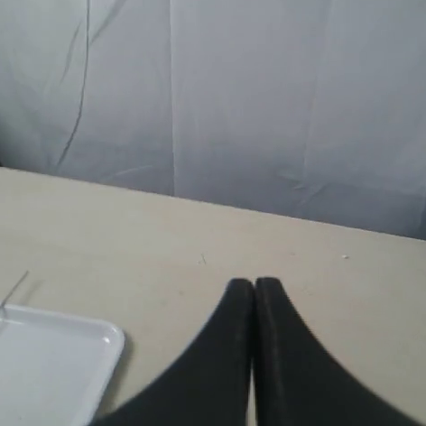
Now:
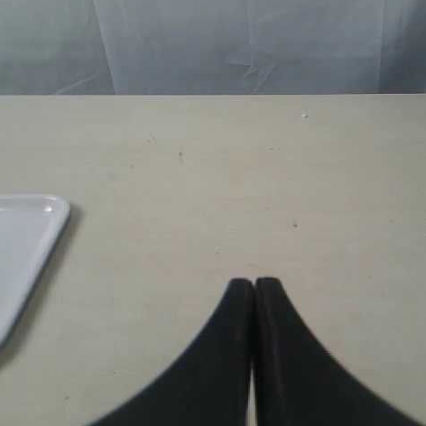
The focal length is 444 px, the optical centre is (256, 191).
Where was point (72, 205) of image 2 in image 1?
[126, 337]
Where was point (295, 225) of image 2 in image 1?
hidden
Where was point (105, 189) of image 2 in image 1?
[155, 318]
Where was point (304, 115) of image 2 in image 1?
[345, 256]
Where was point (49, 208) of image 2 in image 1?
[107, 339]
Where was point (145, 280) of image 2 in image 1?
out of view
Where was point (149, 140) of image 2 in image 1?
[200, 262]
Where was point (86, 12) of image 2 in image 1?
[163, 114]
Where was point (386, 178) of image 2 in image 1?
[415, 355]
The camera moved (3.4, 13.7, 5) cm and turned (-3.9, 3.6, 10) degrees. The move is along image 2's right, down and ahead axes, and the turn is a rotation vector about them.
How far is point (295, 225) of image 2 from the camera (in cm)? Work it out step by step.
Match in image 1: hidden, so can't triangulate
Depth by eye ≈ 42.5 cm
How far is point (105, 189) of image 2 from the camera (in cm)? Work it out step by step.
Match in image 1: (155, 318)
Lens distortion: small
With the camera's turn undone = (155, 318) rotated by (3.9, -3.6, -10) degrees = (149, 305)
Parallax in y = 305 - 189 = 116 px
Pixels from centre = 305 - 191 = 114 px
Depth = (focal length × move down - pixels from centre × move ahead) / parallax = (444 × 13.7 - 114 × 5) / 116 = (6082.8 - 570) / 116 = 5512.8 / 116 = 47.5 cm
